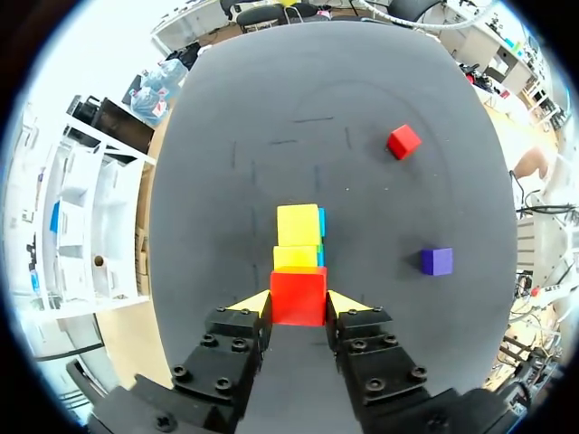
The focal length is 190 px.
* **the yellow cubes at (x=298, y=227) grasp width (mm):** 32
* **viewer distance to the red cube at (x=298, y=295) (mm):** 98
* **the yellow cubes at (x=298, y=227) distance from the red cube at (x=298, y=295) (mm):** 54
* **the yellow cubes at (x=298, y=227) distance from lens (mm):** 139
